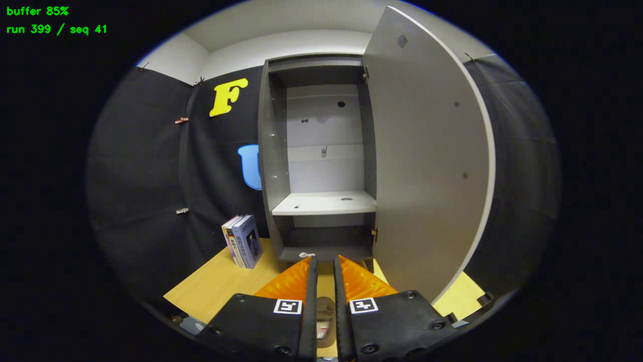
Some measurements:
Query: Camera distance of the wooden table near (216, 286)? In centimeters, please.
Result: around 38.5 cm
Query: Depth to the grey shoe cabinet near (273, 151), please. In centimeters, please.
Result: around 51.0 cm
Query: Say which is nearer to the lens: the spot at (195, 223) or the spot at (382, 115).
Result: the spot at (382, 115)
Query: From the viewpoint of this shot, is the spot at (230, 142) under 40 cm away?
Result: no
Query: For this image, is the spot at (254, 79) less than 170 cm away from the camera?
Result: yes
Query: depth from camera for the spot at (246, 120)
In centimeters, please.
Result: around 74.5 cm
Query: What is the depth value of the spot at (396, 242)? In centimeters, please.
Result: around 32.2 cm
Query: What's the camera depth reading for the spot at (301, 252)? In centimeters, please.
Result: around 51.4 cm
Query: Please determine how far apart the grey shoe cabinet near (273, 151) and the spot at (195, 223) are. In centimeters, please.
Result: around 78.1 cm
